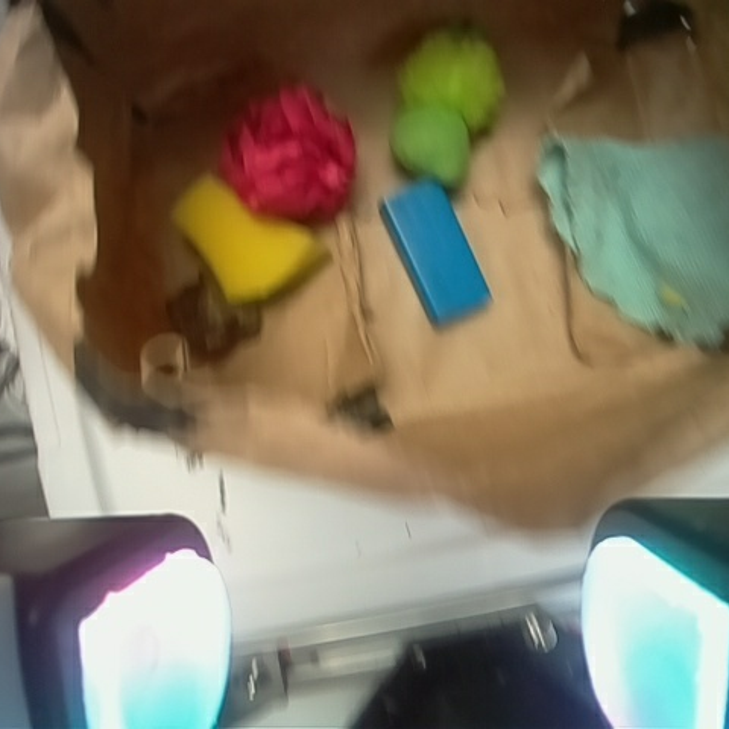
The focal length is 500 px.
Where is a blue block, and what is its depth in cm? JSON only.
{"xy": [421, 220], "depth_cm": 23.1}
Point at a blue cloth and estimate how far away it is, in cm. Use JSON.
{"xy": [661, 220], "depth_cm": 22.4}
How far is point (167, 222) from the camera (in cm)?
23.7
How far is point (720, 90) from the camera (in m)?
0.208
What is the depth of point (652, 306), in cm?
23.8
